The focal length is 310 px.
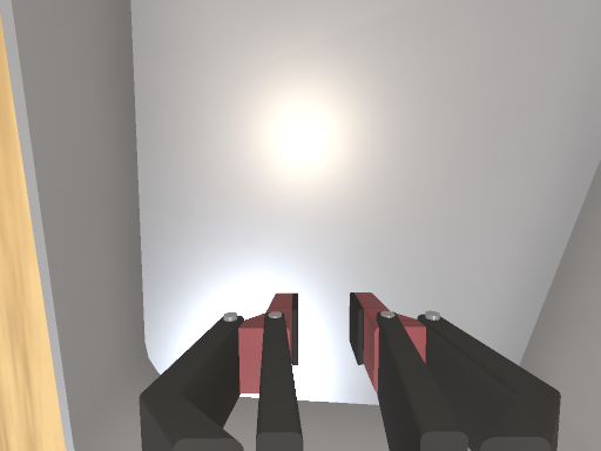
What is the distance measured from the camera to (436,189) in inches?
6.55

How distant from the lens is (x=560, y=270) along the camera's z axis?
18.1cm

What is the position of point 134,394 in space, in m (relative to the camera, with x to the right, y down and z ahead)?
(-0.092, 0.094, 0.171)

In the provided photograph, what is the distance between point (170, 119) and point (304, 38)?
0.075 metres

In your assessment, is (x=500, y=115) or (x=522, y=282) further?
(x=522, y=282)

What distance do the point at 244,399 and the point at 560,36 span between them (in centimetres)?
26.5

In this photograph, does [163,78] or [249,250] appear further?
[249,250]

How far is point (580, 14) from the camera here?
14.4 cm

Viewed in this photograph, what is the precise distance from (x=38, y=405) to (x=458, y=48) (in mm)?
327

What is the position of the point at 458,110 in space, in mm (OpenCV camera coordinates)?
(79, -57, 155)

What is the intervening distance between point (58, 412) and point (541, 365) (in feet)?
1.026

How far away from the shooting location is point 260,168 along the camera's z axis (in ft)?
0.524

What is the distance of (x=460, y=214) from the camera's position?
171mm

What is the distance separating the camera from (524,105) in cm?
15.5

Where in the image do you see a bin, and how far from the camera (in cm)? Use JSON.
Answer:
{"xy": [309, 190], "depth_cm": 16.4}

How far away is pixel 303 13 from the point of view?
14.0cm

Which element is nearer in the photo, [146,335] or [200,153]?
[200,153]

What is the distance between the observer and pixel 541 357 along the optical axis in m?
0.188
